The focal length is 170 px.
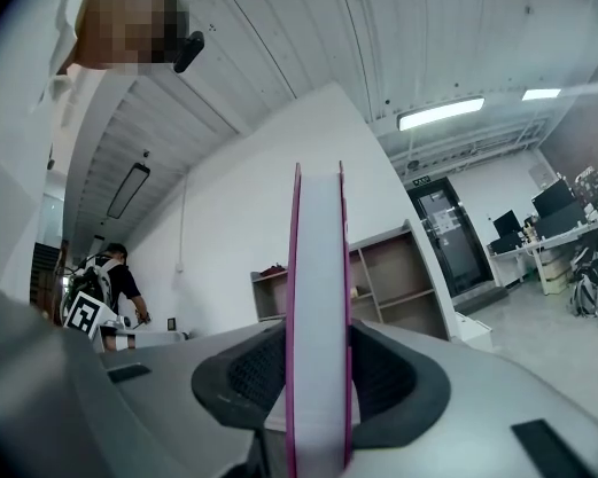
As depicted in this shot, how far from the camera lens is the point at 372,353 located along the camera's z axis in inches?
2.59

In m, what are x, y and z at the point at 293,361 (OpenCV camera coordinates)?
(-0.004, 0.065, 0.081)

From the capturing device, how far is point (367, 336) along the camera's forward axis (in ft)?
0.235

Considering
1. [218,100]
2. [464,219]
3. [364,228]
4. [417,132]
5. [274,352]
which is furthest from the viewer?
[464,219]

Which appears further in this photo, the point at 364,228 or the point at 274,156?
the point at 274,156

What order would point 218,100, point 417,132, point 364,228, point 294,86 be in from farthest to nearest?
point 417,132
point 294,86
point 218,100
point 364,228

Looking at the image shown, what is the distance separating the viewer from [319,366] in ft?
0.258

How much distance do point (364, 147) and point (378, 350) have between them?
3.961ft

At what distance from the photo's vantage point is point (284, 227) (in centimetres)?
112.1

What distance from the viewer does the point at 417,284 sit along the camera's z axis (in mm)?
706

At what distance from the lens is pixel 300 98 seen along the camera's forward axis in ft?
4.672

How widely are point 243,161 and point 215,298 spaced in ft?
3.924

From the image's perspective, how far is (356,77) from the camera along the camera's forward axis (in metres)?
1.259

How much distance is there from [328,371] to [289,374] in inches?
0.80

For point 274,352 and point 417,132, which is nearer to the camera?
point 274,352

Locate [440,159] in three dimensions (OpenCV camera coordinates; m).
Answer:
(2.808, -1.614, 2.623)

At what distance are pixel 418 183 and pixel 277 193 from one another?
2.887m

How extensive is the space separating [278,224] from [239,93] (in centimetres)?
132.4

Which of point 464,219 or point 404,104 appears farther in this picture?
point 464,219

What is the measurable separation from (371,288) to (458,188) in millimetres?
3901

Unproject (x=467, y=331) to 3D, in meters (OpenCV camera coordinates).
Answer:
(1.089, 0.635, 0.749)

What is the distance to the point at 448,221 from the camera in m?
2.776

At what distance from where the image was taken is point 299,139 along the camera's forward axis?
4.153 feet
